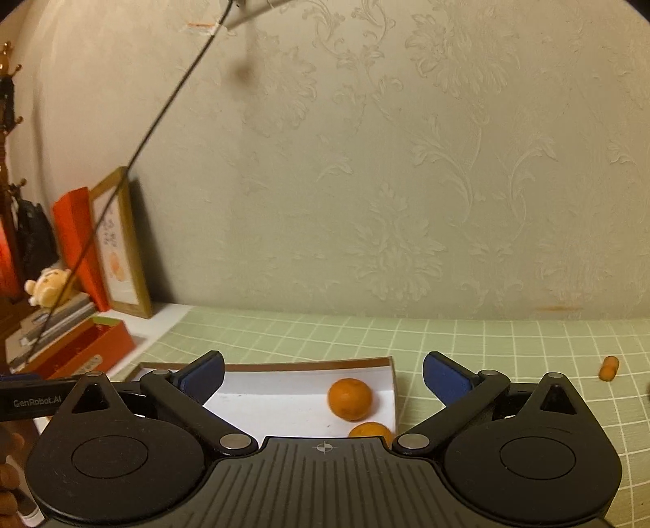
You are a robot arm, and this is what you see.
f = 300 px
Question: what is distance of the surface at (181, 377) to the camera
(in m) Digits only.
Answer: 0.091

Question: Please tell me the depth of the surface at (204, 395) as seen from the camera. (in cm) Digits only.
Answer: 10.1

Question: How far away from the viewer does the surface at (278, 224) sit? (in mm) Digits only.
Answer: 462

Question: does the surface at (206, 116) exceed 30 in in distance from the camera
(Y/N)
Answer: N

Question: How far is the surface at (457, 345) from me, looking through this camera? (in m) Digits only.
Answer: 0.330

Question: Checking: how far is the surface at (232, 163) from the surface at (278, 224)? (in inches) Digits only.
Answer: 5.0

